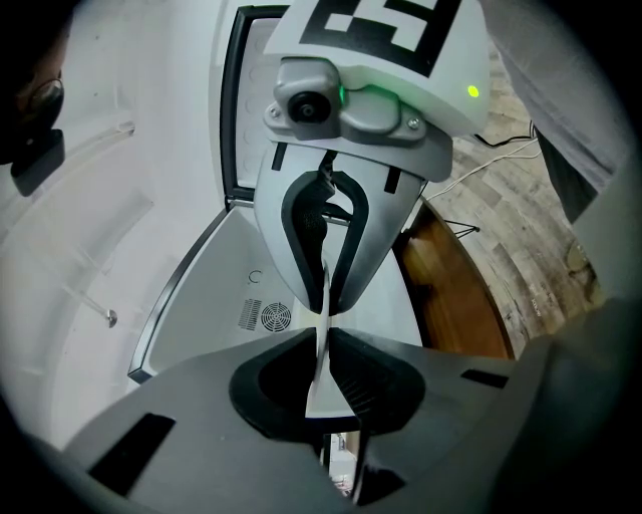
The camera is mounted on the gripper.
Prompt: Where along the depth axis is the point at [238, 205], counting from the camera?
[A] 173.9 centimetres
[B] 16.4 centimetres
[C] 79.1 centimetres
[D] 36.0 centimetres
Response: D

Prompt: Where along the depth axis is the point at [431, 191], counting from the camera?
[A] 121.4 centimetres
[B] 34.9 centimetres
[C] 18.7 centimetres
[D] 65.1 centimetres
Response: A

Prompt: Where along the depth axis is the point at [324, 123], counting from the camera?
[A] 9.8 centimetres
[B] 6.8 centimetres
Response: B

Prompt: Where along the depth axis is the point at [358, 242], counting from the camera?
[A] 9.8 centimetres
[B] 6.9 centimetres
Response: A

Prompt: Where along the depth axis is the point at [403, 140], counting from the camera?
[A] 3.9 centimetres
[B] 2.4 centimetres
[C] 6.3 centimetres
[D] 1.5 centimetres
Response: C

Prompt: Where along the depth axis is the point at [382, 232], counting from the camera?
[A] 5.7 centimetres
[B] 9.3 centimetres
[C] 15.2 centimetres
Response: B

